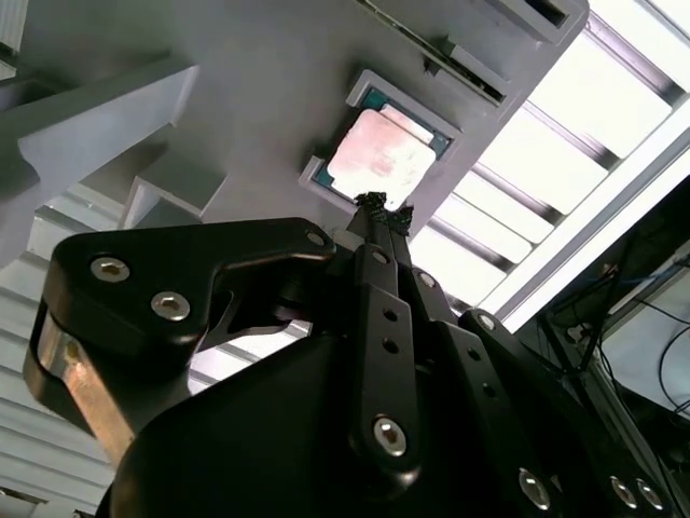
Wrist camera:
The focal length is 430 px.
Please tell me the depth of point (x=348, y=178) as seen from the camera. In centimetres, please. Return JSON.
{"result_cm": 21.6}
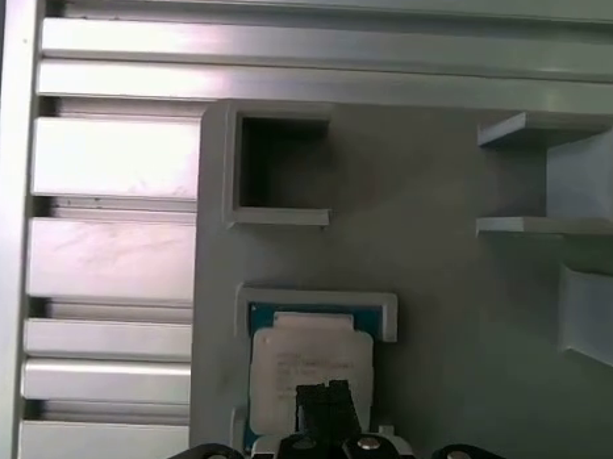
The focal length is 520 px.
Please tell me the depth of point (x=597, y=429) as seen from the camera. In centimetres, please. Return JSON.
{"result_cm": 20.8}
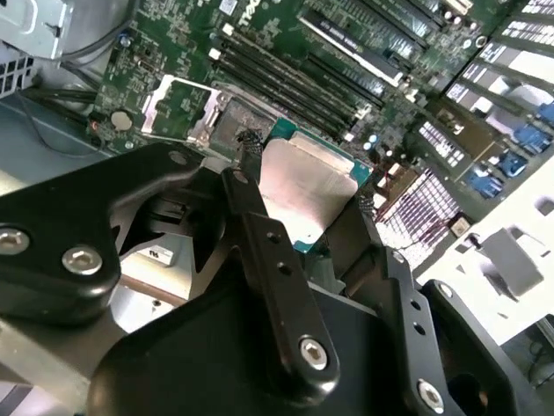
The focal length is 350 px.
Please tell me the depth of point (x=405, y=124) as seen from the camera. In centimetres, please. Return JSON.
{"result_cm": 35.3}
